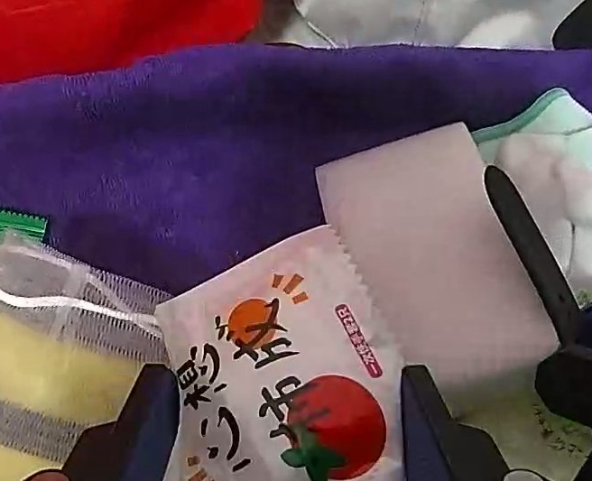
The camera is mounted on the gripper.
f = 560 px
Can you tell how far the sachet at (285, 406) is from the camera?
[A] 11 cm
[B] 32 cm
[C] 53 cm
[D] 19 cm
[A] 11 cm

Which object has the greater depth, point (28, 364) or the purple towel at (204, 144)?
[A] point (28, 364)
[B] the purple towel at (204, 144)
[B] the purple towel at (204, 144)

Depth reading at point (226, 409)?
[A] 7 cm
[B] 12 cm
[B] 12 cm

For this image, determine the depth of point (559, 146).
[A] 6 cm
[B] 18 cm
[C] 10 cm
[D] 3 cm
[B] 18 cm

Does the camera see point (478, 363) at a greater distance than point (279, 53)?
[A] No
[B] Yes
[A] No

